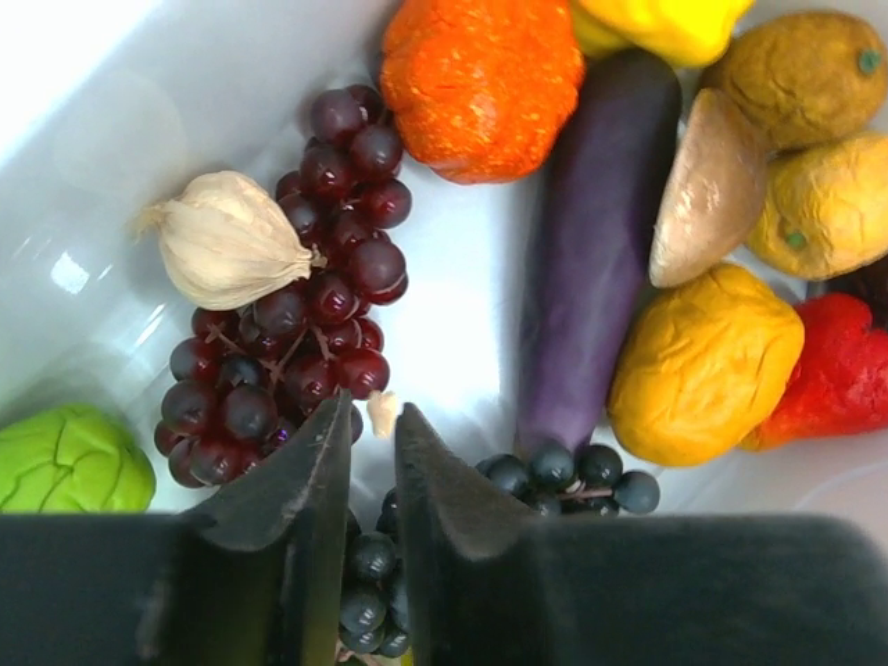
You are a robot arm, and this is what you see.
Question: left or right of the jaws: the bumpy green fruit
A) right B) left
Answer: B)

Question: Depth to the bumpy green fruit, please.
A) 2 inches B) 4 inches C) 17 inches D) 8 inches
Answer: D)

